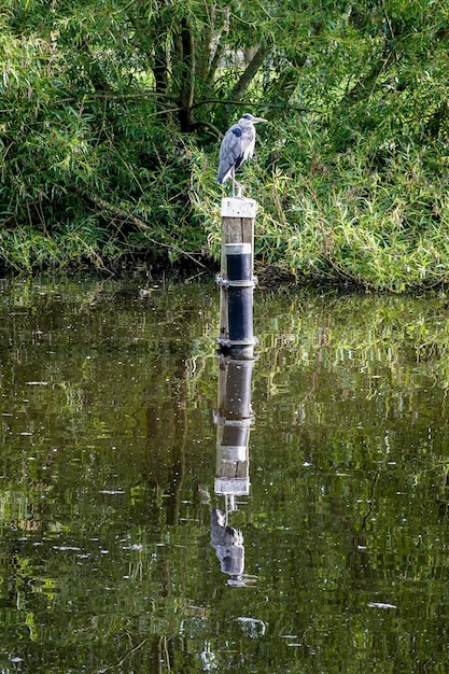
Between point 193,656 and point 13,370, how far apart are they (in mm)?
8127

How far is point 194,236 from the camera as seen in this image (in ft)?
83.7

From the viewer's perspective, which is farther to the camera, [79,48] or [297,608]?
[79,48]

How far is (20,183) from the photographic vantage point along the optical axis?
24766 millimetres

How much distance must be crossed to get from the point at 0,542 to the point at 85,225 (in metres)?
16.5

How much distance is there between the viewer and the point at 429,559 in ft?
30.0

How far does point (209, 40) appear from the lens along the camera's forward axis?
26.1 meters

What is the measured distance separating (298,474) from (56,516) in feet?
5.18

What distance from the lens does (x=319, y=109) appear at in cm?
2573

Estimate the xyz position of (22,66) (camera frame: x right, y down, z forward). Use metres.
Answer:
(-1.80, -2.41, 22.78)

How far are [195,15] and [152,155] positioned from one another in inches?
123

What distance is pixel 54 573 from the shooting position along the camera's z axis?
8.77m

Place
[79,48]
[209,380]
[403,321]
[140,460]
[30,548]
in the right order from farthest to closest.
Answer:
[79,48]
[403,321]
[209,380]
[140,460]
[30,548]

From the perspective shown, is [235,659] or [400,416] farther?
[400,416]

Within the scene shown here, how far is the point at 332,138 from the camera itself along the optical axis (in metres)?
25.7

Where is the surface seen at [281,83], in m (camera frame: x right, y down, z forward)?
(0.58, -2.59, 26.17)

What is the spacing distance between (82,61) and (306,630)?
1727 cm

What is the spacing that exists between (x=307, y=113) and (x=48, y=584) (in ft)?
58.1

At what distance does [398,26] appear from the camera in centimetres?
2544

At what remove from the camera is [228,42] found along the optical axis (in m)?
25.1

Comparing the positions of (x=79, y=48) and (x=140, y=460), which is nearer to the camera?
(x=140, y=460)

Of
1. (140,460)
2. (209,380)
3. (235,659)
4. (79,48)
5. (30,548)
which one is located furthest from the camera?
(79,48)

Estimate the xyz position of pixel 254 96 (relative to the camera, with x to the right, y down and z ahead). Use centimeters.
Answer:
(31, -251, 2672)
